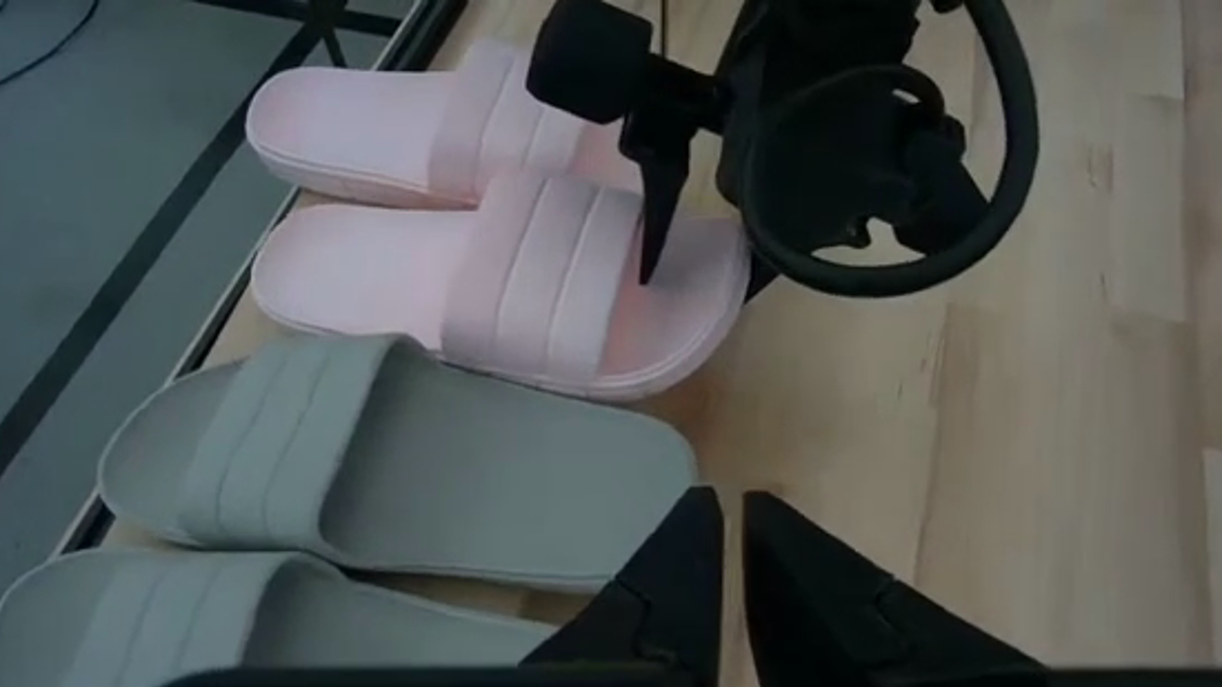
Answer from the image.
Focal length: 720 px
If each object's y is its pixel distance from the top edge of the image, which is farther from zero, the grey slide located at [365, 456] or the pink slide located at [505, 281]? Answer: the grey slide
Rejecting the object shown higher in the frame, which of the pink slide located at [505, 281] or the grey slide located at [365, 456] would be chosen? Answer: the grey slide
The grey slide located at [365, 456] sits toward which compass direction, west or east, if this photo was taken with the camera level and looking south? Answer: east
